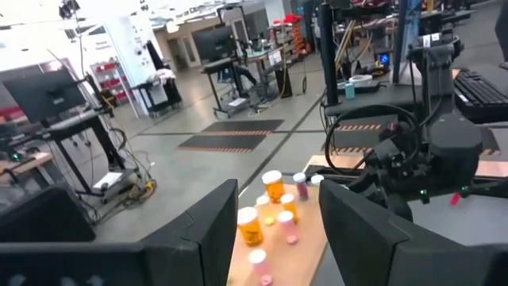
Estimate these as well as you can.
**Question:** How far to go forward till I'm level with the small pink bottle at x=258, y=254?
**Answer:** Around 22.5 centimeters

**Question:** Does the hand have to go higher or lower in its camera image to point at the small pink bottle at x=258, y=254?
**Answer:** Down

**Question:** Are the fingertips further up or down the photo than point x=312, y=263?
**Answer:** Up

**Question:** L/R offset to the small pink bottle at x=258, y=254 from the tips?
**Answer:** Left by 0.8 centimeters

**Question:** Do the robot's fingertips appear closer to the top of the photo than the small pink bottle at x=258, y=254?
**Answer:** Yes

